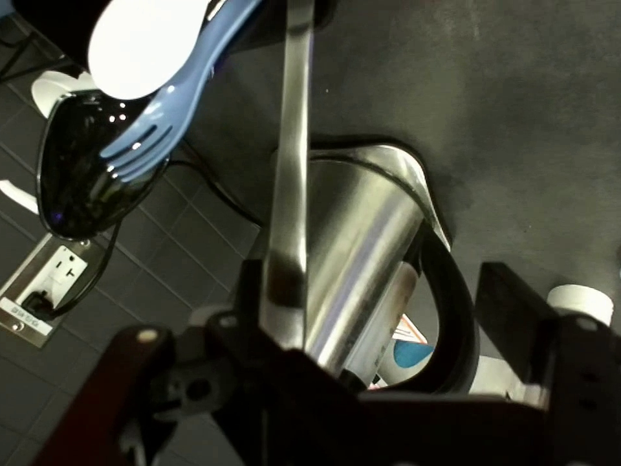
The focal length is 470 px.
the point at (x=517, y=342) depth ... 14.2cm
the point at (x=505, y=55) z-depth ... 30.3cm
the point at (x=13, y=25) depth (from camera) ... 38.9cm
